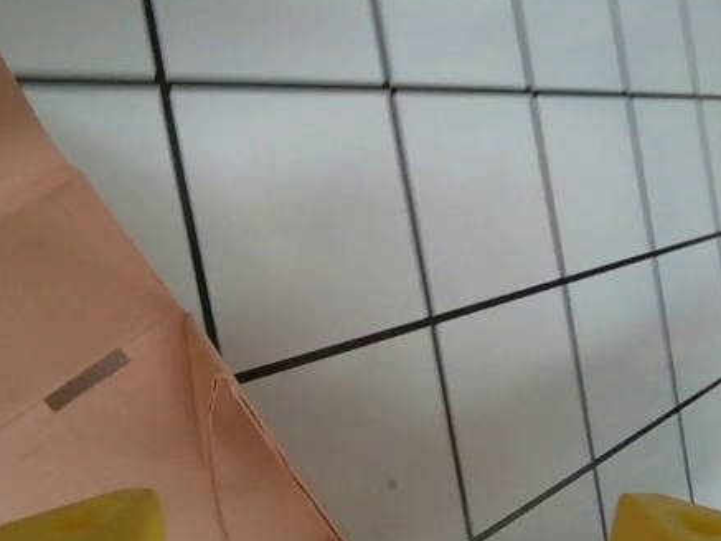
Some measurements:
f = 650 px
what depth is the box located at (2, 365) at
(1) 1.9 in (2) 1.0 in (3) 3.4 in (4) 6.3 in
4
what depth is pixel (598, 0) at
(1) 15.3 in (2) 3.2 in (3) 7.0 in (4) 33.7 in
1
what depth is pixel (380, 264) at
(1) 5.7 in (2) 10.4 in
2
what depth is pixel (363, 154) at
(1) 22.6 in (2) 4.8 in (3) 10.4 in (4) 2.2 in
3
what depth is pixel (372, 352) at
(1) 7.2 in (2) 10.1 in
2
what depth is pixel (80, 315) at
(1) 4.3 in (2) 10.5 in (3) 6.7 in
3
